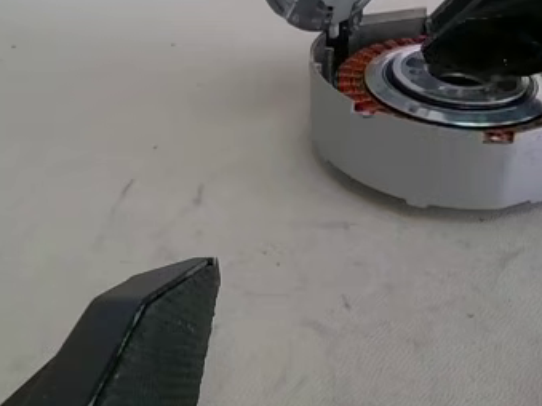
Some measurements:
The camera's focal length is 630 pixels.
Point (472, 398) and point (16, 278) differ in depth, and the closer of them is point (472, 398).
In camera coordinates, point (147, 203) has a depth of 7in.
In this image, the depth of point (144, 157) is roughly 8in.
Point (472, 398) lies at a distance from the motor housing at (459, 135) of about 3in.
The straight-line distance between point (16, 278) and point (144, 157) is 2in.
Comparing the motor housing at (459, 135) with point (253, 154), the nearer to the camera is the motor housing at (459, 135).
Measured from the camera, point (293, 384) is 5in away.
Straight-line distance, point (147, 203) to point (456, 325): 4in.
